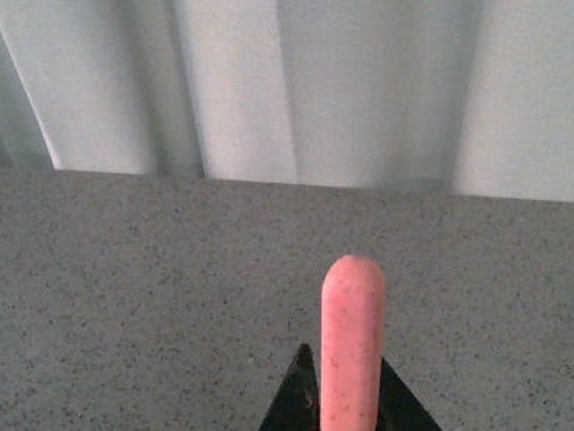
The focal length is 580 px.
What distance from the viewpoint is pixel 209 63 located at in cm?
38.9

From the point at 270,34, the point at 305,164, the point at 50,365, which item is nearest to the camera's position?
the point at 50,365

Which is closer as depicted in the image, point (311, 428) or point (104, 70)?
point (311, 428)

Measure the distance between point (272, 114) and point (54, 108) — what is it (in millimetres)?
165

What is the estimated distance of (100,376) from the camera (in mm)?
318

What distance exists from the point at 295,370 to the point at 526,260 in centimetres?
31.8

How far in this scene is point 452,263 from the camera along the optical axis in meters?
0.371

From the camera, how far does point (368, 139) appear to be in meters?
0.416

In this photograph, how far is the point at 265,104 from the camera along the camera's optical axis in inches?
15.52

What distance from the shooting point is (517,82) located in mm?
361

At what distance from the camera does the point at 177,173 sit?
0.489 meters

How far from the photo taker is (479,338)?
327 mm

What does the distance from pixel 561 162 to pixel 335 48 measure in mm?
171

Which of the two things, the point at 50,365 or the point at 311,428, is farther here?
the point at 50,365

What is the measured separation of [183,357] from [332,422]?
263 mm

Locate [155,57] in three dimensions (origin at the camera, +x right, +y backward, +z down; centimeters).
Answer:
(-9.7, -42.9, -11.6)

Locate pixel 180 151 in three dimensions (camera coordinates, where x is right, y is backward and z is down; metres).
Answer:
(-0.089, -0.483, -0.053)

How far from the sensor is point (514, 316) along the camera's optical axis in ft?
1.107

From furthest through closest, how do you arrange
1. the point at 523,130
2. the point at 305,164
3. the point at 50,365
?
1. the point at 305,164
2. the point at 523,130
3. the point at 50,365

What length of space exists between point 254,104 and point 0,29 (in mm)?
176

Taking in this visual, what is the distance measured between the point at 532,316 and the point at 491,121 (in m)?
0.129

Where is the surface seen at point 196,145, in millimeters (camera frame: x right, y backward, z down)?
(-74, -475, -57)

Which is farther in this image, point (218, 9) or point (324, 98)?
point (324, 98)
